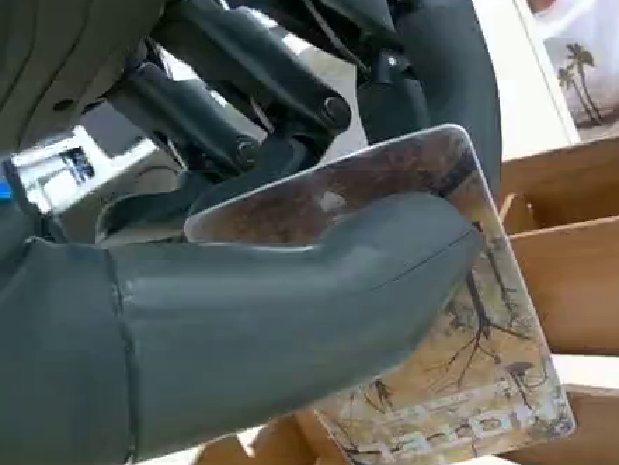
Q1. How far are the surface at x=542, y=7 and the surface at x=253, y=453 from each other?
A1. 69.5 centimeters

Q2. Length of the straight line joining the surface at x=543, y=13 and the surface at x=315, y=444?
A2. 67.5 centimeters

Q3. Find the depth of the surface at x=542, y=7.
A3. 74.1 centimeters

Q4. what is distance of the surface at x=253, y=453 to the camera
A4. 25.3 centimeters

